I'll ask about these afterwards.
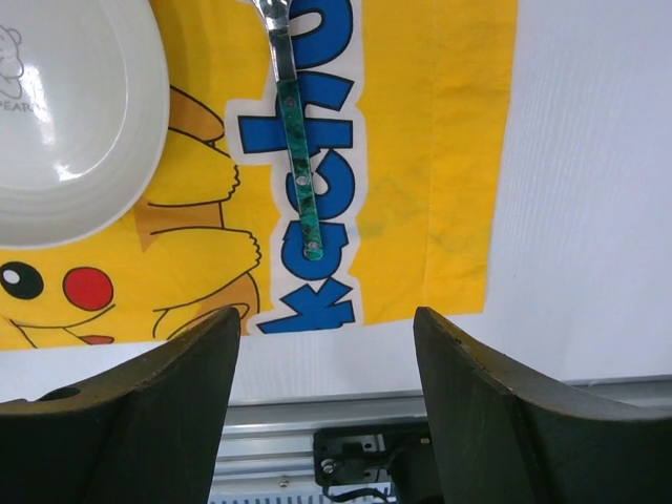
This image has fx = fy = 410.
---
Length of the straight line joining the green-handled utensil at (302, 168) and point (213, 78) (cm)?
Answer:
roughly 7.0 cm
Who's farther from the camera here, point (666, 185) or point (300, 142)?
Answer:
point (666, 185)
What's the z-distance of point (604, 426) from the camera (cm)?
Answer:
roughly 4.6 cm
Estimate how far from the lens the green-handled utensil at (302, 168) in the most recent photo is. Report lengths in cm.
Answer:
roughly 25.1 cm
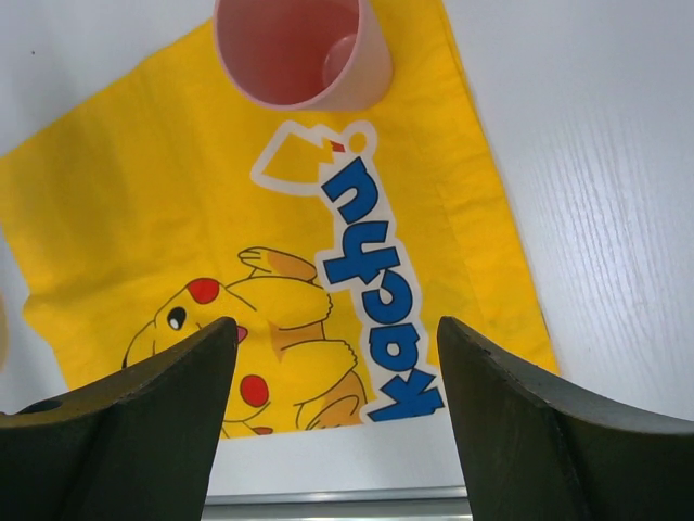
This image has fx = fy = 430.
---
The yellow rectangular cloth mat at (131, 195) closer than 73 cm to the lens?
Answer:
yes
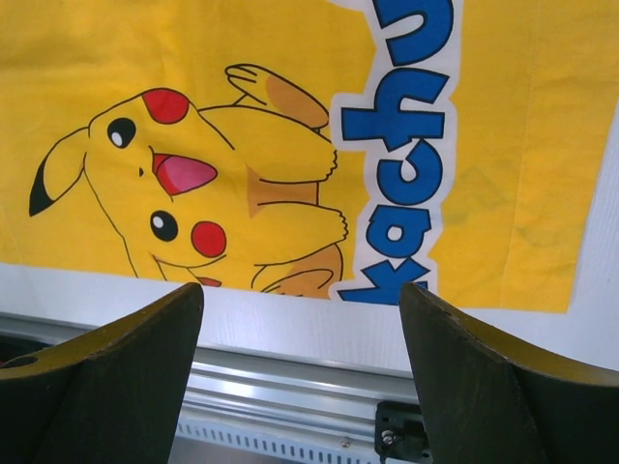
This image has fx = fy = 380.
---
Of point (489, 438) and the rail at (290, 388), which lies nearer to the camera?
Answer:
point (489, 438)
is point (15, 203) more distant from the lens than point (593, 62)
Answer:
yes
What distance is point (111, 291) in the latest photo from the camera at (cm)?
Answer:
roughly 39.3 cm
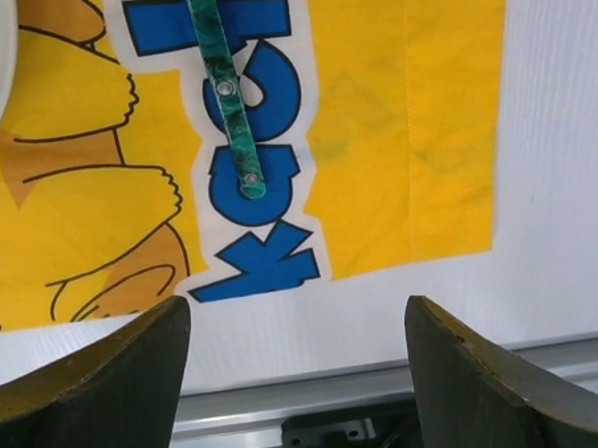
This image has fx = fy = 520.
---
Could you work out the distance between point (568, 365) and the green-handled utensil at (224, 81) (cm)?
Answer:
roughly 30.0 cm
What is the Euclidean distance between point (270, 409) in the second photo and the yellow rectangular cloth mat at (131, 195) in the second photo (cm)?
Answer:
roughly 26.0 cm
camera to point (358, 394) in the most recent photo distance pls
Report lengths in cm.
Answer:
roughly 35.0 cm
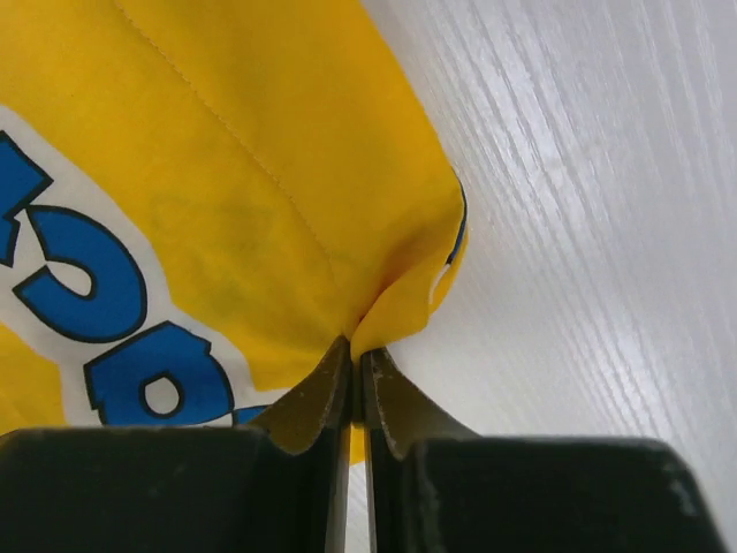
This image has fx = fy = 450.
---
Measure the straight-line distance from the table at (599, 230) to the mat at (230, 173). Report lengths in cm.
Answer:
roughly 10.5 cm
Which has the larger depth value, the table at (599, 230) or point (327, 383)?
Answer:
the table at (599, 230)
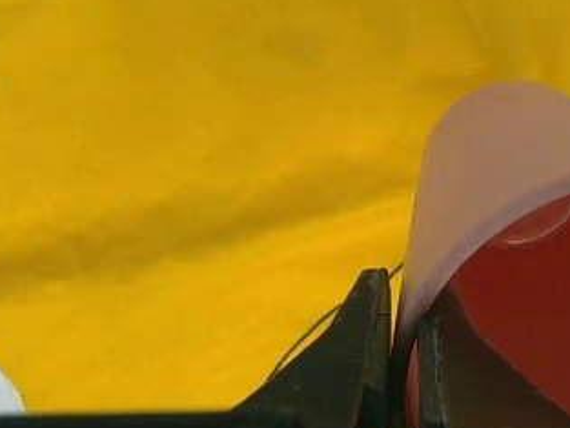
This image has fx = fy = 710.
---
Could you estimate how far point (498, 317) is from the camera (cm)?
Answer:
roughly 20.2 cm
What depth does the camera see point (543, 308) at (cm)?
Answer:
roughly 20.3 cm
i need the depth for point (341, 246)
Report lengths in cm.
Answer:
roughly 34.5 cm
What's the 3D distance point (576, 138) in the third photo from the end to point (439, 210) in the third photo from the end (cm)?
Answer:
roughly 7.8 cm
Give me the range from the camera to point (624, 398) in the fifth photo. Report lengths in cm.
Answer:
roughly 15.5 cm
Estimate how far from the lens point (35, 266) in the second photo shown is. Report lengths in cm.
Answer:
roughly 50.1 cm
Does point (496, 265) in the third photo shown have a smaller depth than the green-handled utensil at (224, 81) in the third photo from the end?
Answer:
no
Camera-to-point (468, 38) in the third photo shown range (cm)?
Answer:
roughly 22.0 cm
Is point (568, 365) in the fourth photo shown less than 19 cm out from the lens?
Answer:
no
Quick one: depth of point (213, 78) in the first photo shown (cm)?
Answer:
roughly 22.8 cm
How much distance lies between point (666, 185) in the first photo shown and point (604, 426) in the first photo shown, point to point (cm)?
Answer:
roughly 31.4 cm
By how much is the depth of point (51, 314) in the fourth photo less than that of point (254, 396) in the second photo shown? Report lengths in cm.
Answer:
14.7 cm
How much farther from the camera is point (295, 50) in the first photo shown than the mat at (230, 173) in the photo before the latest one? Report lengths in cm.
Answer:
10.0 cm
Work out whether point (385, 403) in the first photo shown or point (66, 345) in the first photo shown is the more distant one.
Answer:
point (385, 403) in the first photo shown
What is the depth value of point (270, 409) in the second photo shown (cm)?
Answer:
roughly 43.3 cm
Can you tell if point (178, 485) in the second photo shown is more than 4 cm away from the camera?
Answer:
yes
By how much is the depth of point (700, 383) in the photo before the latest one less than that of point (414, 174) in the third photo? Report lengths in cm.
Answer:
11.3 cm
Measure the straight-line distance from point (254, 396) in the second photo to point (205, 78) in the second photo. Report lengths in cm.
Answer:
roughly 30.9 cm
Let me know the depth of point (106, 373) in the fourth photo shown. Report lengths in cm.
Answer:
roughly 8.9 cm
